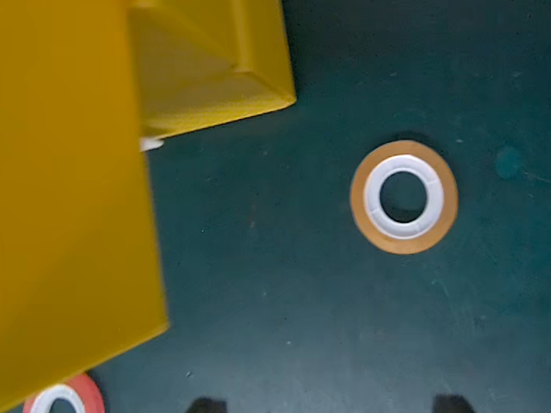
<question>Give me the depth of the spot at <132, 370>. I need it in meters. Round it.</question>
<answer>0.32 meters</answer>
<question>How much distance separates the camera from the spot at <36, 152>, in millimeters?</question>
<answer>108 millimeters</answer>
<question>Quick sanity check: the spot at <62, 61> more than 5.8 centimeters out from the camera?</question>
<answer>yes</answer>
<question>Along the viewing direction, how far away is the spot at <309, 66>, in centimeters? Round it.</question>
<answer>29 centimeters</answer>
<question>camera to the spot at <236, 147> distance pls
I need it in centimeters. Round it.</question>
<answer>31 centimeters</answer>
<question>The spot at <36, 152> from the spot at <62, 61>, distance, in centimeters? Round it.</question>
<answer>2 centimeters</answer>
